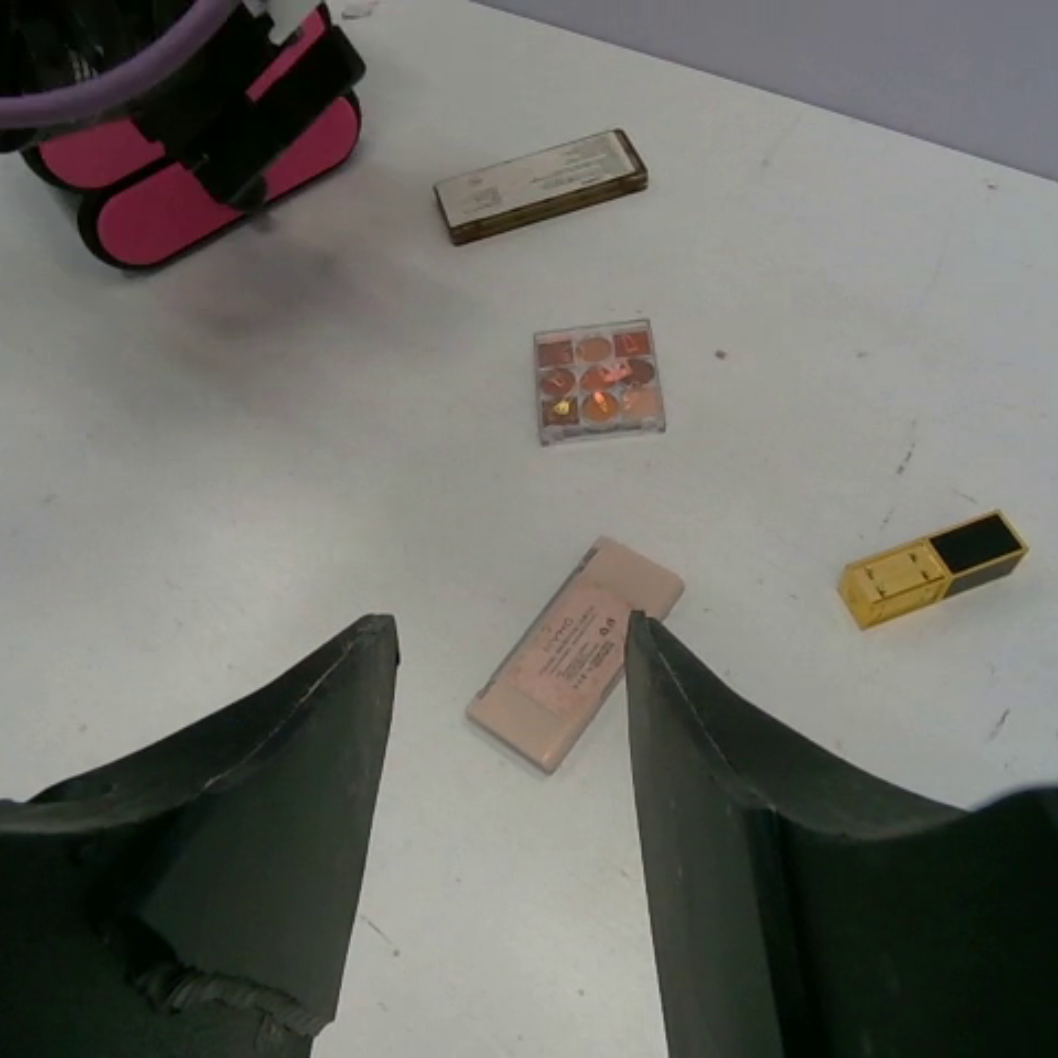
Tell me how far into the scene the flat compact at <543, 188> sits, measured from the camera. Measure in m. 0.538
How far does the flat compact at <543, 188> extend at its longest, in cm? 12.9
